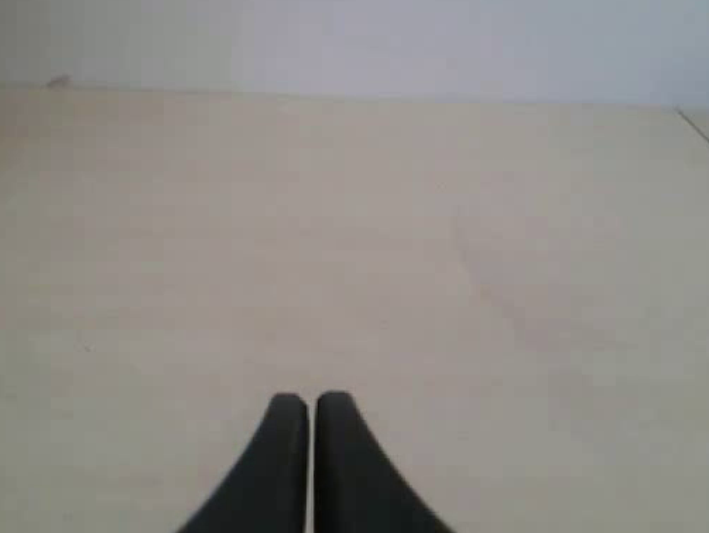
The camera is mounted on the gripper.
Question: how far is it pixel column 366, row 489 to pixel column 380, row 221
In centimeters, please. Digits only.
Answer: 42.3

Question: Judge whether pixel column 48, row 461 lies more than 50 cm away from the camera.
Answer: Nope

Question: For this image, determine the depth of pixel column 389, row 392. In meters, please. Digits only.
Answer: 0.370

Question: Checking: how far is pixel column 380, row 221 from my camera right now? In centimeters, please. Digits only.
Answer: 50.3

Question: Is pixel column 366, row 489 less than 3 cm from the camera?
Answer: Nope

